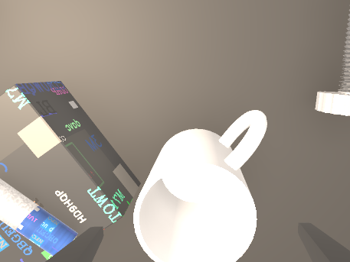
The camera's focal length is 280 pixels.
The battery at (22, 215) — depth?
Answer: about 7.2 in
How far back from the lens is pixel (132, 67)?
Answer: about 9.3 in
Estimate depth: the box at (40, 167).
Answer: about 7.6 in
